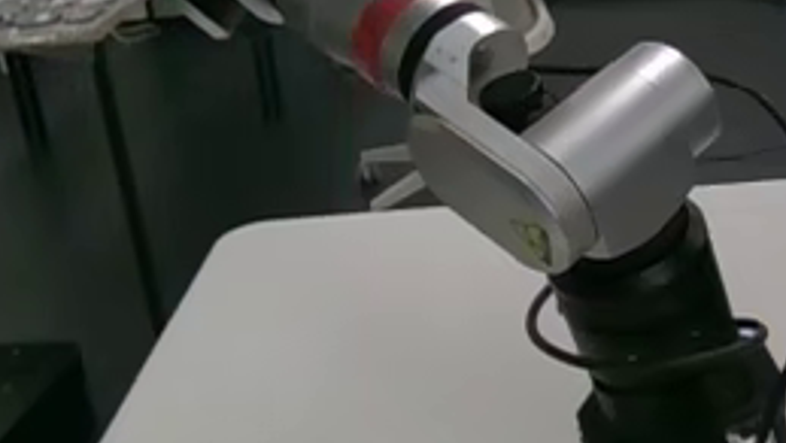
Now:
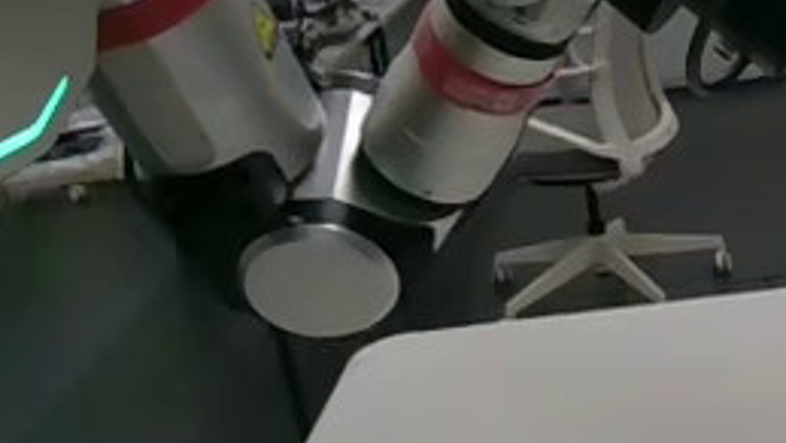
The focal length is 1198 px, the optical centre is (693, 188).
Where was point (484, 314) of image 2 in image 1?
[347, 207]
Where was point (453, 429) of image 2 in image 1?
[324, 315]
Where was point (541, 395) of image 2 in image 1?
[414, 285]
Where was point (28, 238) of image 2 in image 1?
out of view
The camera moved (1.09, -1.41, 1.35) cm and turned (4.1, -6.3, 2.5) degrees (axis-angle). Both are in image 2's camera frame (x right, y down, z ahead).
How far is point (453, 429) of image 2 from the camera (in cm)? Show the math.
Same point in image 1: (324, 315)
Lens distortion: small
Corrected for the turn = (324, 315) rotated by (-4.1, 6.3, -2.5) degrees = (469, 411)
Parallax in y = 411 - 429 = -18 px
Pixels from centre = 411 - 188 = 223 px
Depth = (focal length × move down - pixels from centre × move ahead) / parallax = (1198 × (-1.41) - 223 × 1.35) / (-18) = (-1689.18 - 301.05) / (-18) = -1990.23 / (-18) = 110.6 cm
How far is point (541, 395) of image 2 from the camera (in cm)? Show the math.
Same point in image 1: (414, 285)
Lens distortion: small
Corrected for the turn = (414, 285) rotated by (-4.1, 6.3, -2.5) degrees = (554, 378)
Parallax in y = 378 - 395 = -17 px
Pixels from centre = 378 - 188 = 190 px
Depth = (focal length × move down - pixels from centre × move ahead) / parallax = (1198 × (-1.41) - 190 × 1.35) / (-17) = (-1689.18 - 256.5) / (-17) = -1945.68 / (-17) = 114.5 cm
